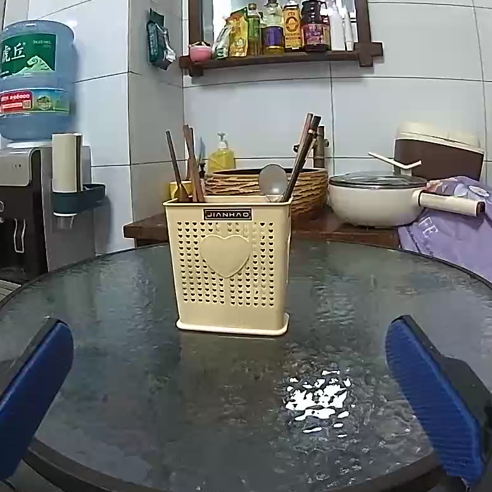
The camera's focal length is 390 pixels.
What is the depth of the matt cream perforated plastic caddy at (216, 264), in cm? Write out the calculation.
Actual size ≈ 13.2 cm
Endpoints: (172, 263), (287, 266)
Size in the image = √((287 - 172)² + (266 - 263)²) = 115 px
Distance = focal length × actual size / size in the image = 390 × 13.2 / 115 = 44.8 cm
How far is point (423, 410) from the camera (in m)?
0.084
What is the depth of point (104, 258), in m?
0.800
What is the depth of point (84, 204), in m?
1.096
